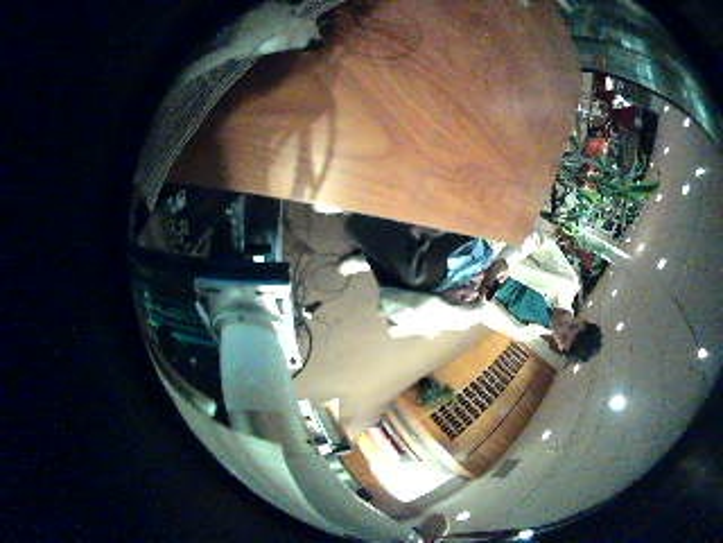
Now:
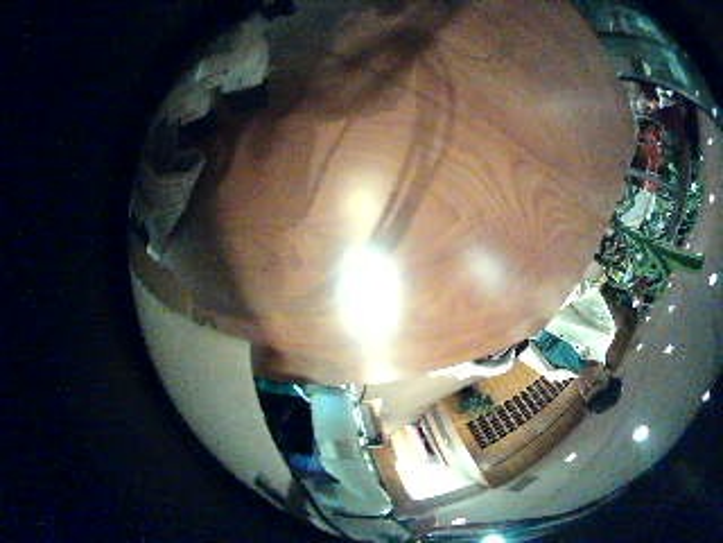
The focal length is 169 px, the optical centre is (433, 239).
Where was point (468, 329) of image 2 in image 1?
[481, 130]
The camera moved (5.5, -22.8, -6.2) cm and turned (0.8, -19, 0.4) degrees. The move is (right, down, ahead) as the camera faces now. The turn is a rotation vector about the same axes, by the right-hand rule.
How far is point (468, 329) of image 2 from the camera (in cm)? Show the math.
Same point in image 1: (481, 130)
Lens distortion: too large to triangulate
Depth by eye ≈ 19.7 cm
